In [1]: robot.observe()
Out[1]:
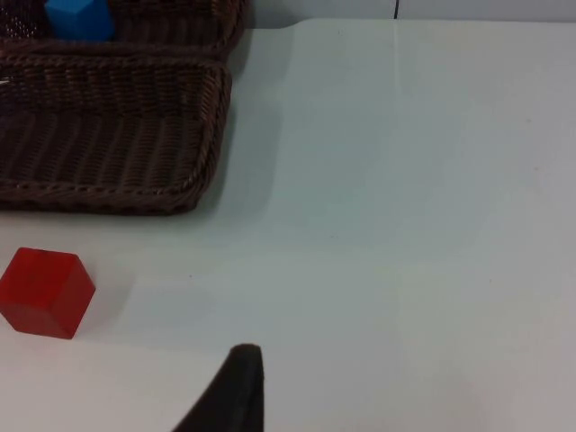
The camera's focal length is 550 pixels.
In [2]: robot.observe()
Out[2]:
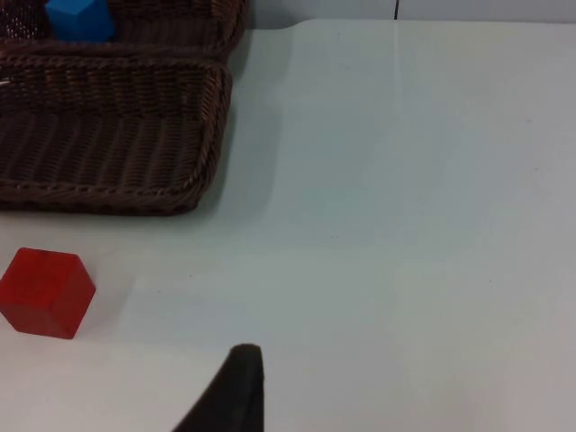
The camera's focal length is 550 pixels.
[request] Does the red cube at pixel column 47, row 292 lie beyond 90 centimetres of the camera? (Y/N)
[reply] N
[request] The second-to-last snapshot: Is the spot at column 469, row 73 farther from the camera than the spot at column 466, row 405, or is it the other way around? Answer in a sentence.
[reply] I think the spot at column 469, row 73.
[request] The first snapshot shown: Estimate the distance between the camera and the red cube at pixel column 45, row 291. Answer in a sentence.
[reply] The depth is 40.3 centimetres.
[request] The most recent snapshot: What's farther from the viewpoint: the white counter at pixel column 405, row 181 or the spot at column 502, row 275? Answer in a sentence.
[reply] It's the white counter at pixel column 405, row 181.
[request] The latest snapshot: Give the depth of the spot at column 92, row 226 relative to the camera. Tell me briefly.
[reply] Somewhere near 50.6 centimetres.
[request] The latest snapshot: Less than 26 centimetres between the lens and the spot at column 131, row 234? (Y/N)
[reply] N
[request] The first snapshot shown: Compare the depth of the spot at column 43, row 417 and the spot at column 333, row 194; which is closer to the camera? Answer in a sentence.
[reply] Pretty sure it's the spot at column 43, row 417.
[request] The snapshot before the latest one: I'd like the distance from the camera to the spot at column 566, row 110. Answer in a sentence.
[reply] The depth is 59.0 centimetres.
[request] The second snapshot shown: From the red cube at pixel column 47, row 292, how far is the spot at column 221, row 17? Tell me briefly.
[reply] Approximately 43.4 centimetres.
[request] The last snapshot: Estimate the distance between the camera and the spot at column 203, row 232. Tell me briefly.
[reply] 49.8 centimetres from the camera.
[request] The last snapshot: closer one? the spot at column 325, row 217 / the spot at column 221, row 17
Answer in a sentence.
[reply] That would be the spot at column 325, row 217.
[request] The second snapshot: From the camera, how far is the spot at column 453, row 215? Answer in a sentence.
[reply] Its depth is about 50.2 centimetres.
